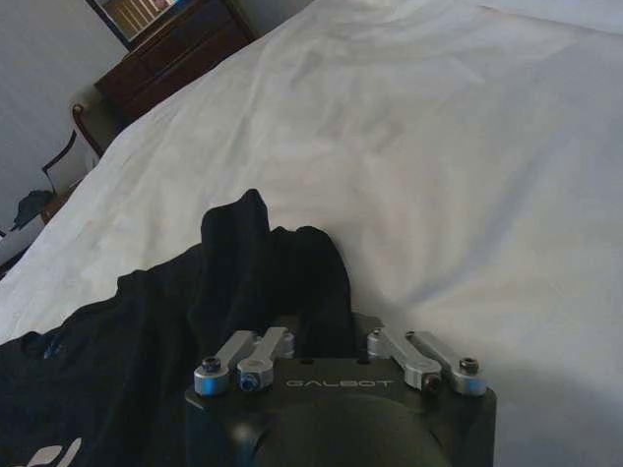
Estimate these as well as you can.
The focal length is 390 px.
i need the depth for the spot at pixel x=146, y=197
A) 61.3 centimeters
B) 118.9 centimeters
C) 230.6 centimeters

A

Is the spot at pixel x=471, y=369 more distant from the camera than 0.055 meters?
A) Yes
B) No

A

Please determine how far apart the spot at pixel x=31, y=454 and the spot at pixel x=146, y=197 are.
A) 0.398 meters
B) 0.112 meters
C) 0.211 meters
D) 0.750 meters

A

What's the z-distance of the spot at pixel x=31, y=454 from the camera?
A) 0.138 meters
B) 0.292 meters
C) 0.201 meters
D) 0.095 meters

B

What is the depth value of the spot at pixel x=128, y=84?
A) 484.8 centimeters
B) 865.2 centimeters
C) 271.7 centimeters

C

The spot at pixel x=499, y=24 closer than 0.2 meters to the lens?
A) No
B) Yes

A

